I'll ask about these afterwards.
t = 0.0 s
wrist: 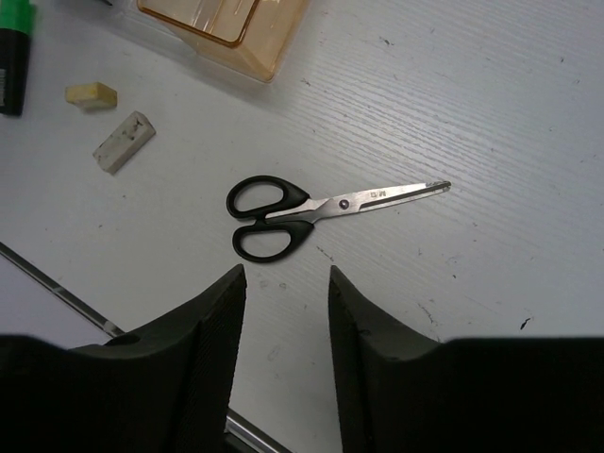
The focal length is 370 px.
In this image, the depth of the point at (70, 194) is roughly 32.5 cm.
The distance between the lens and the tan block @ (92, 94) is 29.3 cm.
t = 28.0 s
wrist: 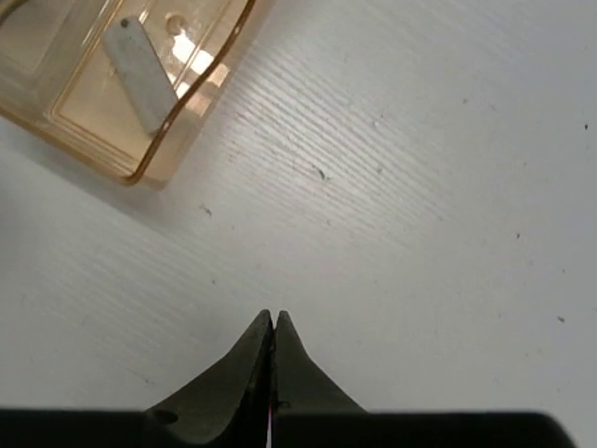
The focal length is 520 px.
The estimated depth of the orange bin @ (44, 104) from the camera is 26.6 cm.
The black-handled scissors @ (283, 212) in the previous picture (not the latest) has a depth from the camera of 27.1 cm.
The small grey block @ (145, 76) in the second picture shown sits 26.9 cm from the camera.
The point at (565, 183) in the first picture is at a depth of 22.7 cm.
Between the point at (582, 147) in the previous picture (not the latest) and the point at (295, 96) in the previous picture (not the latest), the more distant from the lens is the point at (295, 96) in the previous picture (not the latest).
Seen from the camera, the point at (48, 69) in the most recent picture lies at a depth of 26.7 cm.
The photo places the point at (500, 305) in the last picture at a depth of 27.5 cm.
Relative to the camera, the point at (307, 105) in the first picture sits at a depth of 27.0 cm.
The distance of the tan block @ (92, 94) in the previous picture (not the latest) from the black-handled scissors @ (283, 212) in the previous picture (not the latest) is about 18.3 cm.
